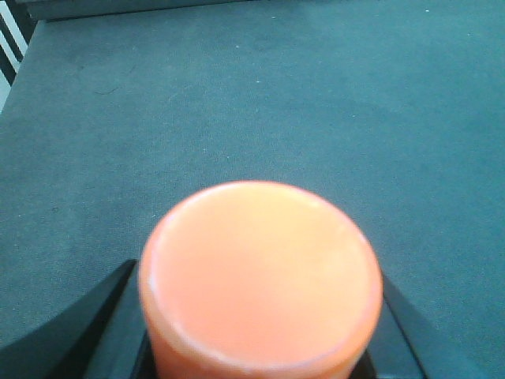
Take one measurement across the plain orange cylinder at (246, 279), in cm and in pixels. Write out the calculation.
Physical span ~ 4.8 cm
Edge pixels: (138, 279), (382, 279)
Span in pixels = 382 - 138 = 244 px
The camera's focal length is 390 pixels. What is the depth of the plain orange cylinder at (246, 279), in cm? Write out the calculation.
Distance = focal length * physical span / span in pixels = 390 * 4.8 / 244 = 7.7 cm
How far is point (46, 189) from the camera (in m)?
0.558
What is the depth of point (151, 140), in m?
0.610
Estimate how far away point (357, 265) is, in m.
0.079
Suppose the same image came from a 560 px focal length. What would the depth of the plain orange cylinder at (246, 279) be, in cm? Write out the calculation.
Distance = focal length * physical span / span in pixels = 560 * 4.8 / 244 = 11.0 cm
